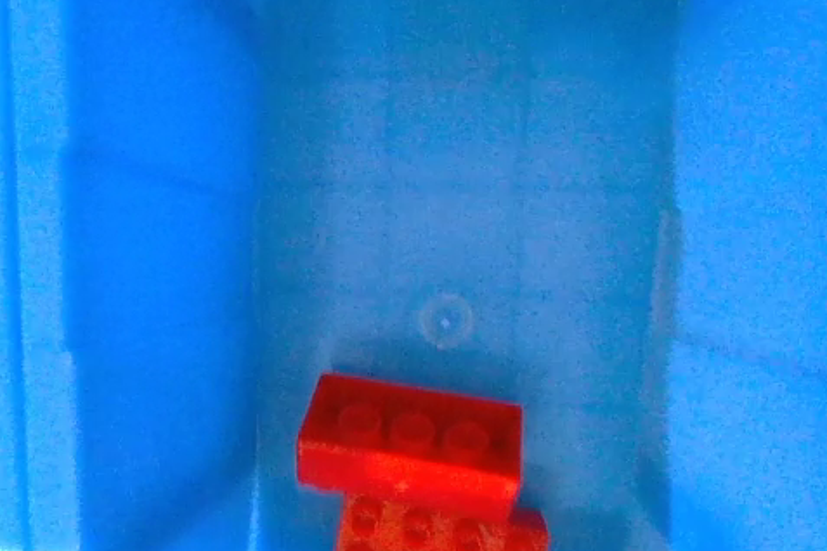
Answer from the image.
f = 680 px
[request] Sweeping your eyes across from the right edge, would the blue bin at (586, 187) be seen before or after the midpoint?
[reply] Before.
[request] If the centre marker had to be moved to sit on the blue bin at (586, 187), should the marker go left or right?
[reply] Right.
